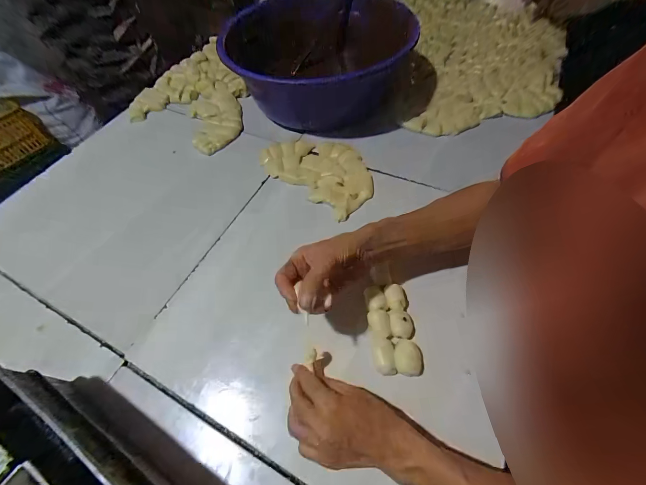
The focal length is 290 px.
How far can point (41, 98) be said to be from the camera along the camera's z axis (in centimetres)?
163.5

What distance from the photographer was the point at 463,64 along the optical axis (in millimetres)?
755

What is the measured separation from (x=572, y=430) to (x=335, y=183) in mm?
471

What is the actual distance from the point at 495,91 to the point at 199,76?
29.95 inches

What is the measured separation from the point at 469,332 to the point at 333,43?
0.75 m

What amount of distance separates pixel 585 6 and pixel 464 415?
119.9 centimetres

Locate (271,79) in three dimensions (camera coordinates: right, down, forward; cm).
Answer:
(-9.5, -29.7, 51.9)

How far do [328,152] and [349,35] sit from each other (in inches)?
14.82

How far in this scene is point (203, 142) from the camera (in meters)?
0.63

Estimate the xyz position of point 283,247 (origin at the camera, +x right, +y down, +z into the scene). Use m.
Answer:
(-0.094, 0.011, 0.682)

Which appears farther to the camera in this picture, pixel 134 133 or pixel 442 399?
pixel 134 133

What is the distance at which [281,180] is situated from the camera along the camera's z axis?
22.47 inches

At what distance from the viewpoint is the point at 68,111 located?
1.73 m

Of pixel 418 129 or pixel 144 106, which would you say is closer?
pixel 418 129

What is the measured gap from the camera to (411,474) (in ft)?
0.90

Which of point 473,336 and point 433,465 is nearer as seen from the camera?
point 433,465

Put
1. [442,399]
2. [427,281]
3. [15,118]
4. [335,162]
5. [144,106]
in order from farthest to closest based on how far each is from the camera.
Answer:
[15,118], [144,106], [335,162], [427,281], [442,399]

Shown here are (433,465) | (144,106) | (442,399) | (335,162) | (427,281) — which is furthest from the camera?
(144,106)

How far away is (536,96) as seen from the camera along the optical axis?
68.2 cm

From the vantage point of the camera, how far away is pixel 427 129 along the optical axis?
632 millimetres

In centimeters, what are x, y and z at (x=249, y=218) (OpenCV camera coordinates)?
(-16.4, -5.4, 63.7)

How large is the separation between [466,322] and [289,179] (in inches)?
15.75

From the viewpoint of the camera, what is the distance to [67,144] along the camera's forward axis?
1886mm
